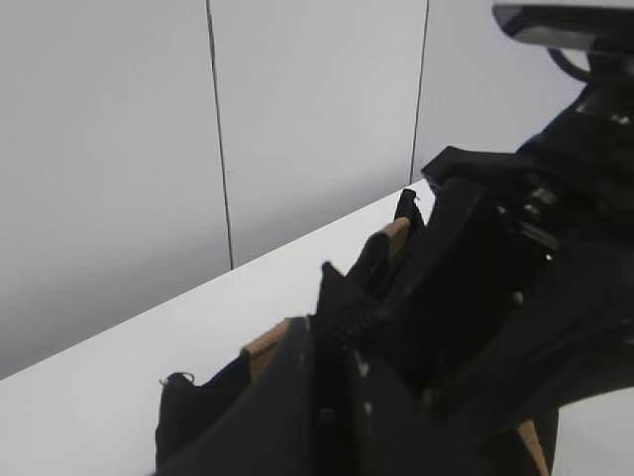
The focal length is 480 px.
Which of the grey panelled wall located at (x=297, y=119) and pixel (x=183, y=163) is at the greater distance from the camera?
the grey panelled wall located at (x=297, y=119)

Along the viewing direction, how far away is pixel (x=95, y=407)?
~14.8 in

How far does the grey panelled wall located at (x=297, y=119) sit from pixel (x=195, y=184)?
~6.7 in

How far is pixel (x=183, y=163) to pixel (x=140, y=408)?
~10.8 in

